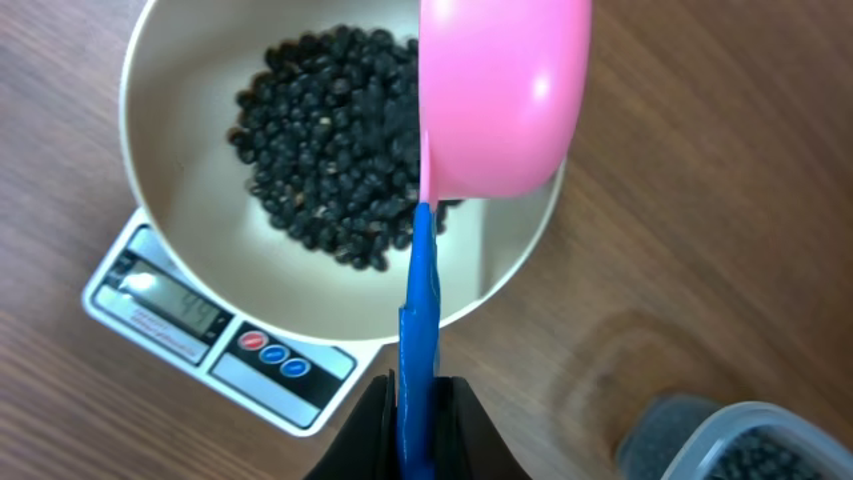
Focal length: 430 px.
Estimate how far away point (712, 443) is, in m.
0.240
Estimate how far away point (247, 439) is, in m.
0.270
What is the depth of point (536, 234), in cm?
17.9
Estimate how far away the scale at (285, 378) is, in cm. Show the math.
Actual span ≈ 15.3 cm
Edges: (102, 258), (345, 395)
Span in the image = √((345 − 102)² + (395 − 258)²) = 279 px
Distance from the camera = focal length × actual span ÷ span in the image = 430 × 15.3 ÷ 279 = 23.6 cm
